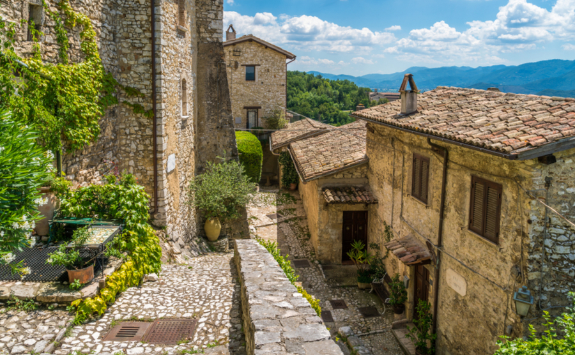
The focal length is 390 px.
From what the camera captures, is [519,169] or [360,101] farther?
[360,101]

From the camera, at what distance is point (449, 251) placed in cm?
783

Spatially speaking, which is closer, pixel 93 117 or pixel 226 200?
pixel 93 117

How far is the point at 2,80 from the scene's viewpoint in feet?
18.1

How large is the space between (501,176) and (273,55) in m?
21.9

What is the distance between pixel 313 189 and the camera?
14047 millimetres

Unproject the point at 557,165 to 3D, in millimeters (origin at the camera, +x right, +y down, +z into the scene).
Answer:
(3834, -177, 5582)

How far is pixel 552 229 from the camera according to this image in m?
5.64

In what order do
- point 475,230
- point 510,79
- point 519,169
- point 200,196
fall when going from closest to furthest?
point 519,169 → point 475,230 → point 200,196 → point 510,79

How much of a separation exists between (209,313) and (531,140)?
523 centimetres

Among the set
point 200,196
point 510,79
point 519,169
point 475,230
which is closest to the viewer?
point 519,169

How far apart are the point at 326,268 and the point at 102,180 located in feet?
23.2

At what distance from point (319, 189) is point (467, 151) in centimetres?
577

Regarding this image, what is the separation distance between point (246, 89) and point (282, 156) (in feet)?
23.6

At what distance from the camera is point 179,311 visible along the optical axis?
19.1ft

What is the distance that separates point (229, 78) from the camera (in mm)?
25953

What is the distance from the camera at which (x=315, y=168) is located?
41.5ft

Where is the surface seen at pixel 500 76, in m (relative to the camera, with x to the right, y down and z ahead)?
(31.80, -15.11, 58.66)

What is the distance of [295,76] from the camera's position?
54.4m

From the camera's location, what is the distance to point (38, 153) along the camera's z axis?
14.1 feet

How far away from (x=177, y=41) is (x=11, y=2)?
4970mm

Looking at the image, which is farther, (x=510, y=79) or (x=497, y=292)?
(x=510, y=79)

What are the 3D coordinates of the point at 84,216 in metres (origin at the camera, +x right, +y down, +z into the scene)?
(-3.63, 0.70, 7.04)
